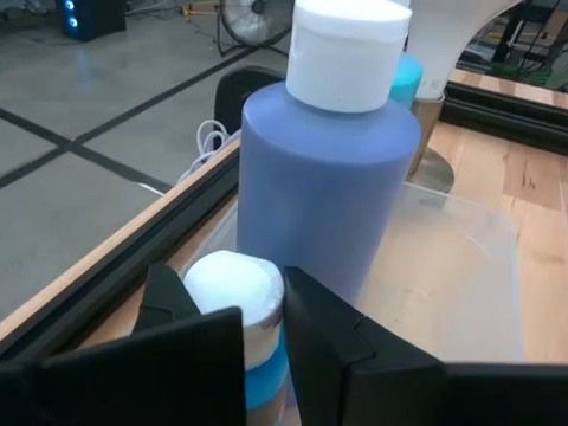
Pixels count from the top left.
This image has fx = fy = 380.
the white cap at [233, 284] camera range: 10 cm
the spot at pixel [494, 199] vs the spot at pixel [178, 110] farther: the spot at pixel [178, 110]
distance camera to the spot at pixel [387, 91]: 10 cm
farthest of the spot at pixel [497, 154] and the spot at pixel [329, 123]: the spot at pixel [497, 154]
